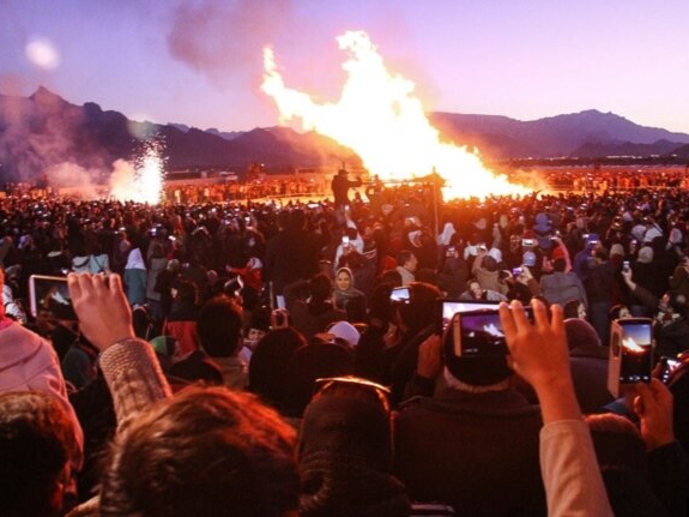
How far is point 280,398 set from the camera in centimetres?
373

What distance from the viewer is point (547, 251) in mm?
11419

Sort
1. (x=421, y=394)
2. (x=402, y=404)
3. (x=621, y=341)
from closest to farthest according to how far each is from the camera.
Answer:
1. (x=621, y=341)
2. (x=402, y=404)
3. (x=421, y=394)

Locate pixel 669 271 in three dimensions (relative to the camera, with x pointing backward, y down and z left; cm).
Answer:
(-976, 17, -427)

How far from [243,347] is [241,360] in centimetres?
91

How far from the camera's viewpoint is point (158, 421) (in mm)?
1295

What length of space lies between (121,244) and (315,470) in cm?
1212

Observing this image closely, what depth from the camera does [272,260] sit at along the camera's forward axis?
10.2 meters

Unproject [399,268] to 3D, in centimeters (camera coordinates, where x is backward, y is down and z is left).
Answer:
(-908, 12, -68)

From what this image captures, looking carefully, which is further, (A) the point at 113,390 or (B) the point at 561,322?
(A) the point at 113,390

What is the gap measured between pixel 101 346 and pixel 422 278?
7.02 meters

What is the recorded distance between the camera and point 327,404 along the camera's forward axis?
220cm

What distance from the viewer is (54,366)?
2830mm

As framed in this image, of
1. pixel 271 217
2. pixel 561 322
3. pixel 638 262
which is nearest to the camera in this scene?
pixel 561 322

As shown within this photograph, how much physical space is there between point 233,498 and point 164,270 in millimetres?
8720

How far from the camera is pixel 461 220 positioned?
684 inches

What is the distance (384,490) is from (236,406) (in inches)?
32.3

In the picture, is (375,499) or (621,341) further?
(621,341)

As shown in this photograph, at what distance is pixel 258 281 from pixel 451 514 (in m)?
8.54

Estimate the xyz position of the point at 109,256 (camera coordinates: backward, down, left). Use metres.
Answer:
(-14.25, -0.05, 4.56)

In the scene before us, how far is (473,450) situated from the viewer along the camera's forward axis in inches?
101

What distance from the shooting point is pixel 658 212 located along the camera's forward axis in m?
18.9

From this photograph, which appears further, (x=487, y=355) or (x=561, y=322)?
(x=487, y=355)
